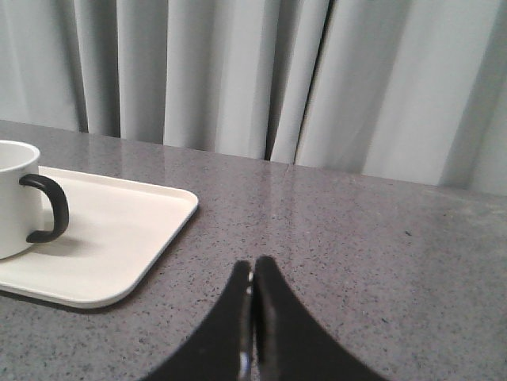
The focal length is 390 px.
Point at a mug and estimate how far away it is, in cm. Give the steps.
Position in the image: (21, 221)
Edge pixels: (34, 147), (34, 242)
Span in pixels = 242 − 147 = 95 px
Real span ≈ 8.9 cm
Depth = focal length × real span / span in pixels = 390 × 8.9 / 95 = 36.5 cm
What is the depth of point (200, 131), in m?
0.71
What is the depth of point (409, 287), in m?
0.37
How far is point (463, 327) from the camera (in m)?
0.33
